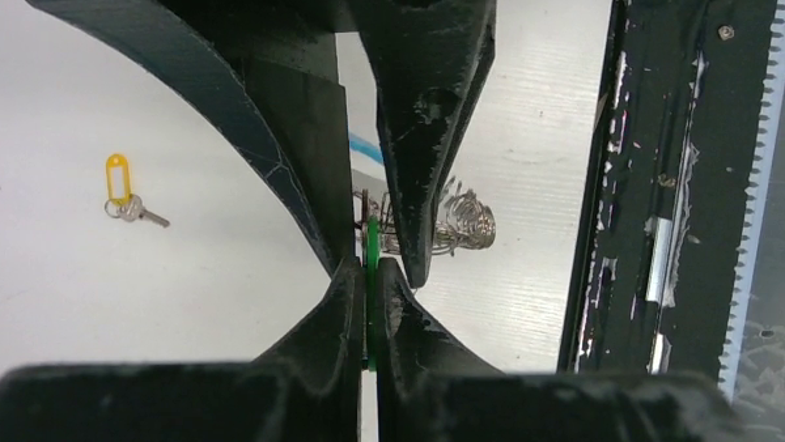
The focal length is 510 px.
remaining stroke from the fingertips to the yellow-tagged key @ <118, 182>: 23.8 cm
the yellow-tagged key @ <118, 182> horizontal side vs hand: Left
